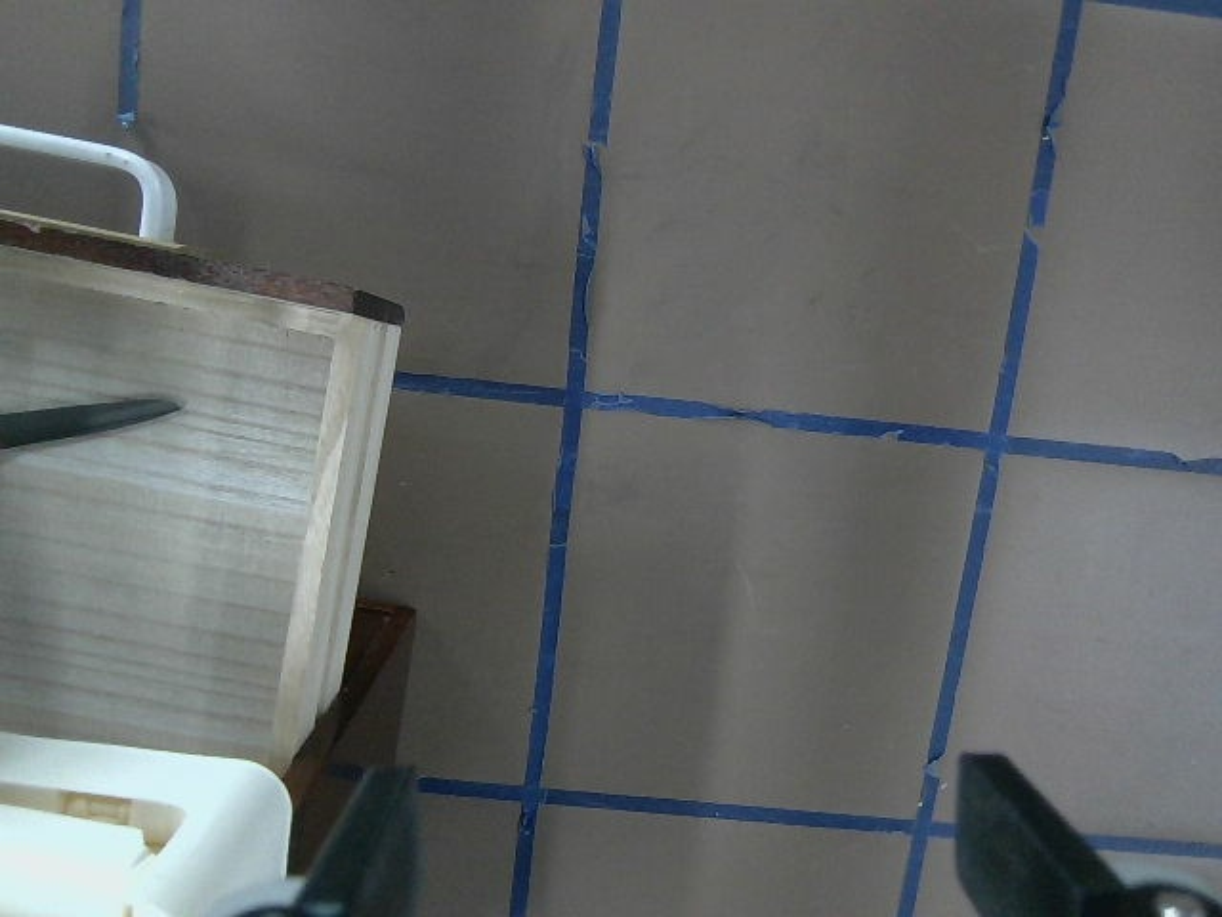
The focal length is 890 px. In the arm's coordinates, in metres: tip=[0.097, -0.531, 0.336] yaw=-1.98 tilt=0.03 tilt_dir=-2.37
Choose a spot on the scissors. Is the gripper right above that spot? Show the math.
Scissors: at (23, 428)
Going straight down, the gripper lands at: (626, 494)
Error right in the picture: about -0.251 m
Error up in the picture: about 0.054 m
Picture right, in the arm's axes = (cos(yaw), sin(yaw)) = (cos(-1.98), sin(-1.98)) = (-0.398, -0.917)
Picture up, in the arm's axes = (-sin(yaw), cos(yaw)) = (0.917, -0.398)
Move = error right * picture right + error up * picture up = -0.251 * (-0.398, -0.917) + 0.054 * (0.917, -0.398) = (0.149, 0.209) m
Goal = tip + move = (0.097, -0.531) + (0.149, 0.209) = (0.246, -0.322) m
Length of the move = sqrt(0.149^2 + 0.209^2) = 0.257 m
Lined up (within 0.02 m)? 0.257 >= 0.02, so no
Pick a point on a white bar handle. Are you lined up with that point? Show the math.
White bar handle: at (159, 209)
Going straight down, the gripper lands at: (626, 494)
Error right in the picture: about -0.175 m
Error up in the picture: about 0.134 m
Picture right, in the arm's axes = (cos(yaw), sin(yaw)) = (cos(-1.98), sin(-1.98)) = (-0.398, -0.917)
Picture up, in the arm's axes = (-sin(yaw), cos(yaw)) = (0.917, -0.398)
Move = error right * picture right + error up * picture up = -0.175 * (-0.398, -0.917) + 0.134 * (0.917, -0.398) = (0.193, 0.107) m
Goal = tip + move = (0.097, -0.531) + (0.193, 0.107) = (0.290, -0.424) m
Length of the move = sqrt(0.193^2 + 0.107^2) = 0.221 m
Lined up (within 0.02 m)? 0.221 >= 0.02, so no
